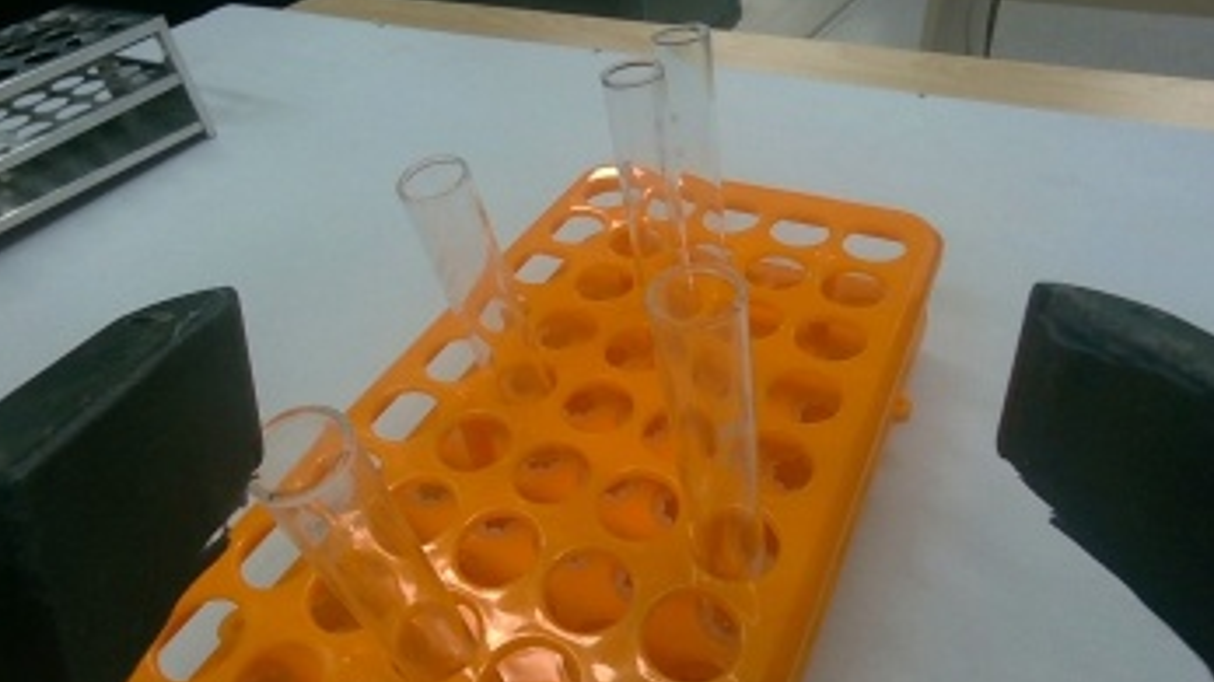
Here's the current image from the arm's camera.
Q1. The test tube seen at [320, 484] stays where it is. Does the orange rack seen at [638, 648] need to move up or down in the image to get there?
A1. up

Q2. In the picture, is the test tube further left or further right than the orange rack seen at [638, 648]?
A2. left

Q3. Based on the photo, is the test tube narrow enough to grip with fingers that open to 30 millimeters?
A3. yes

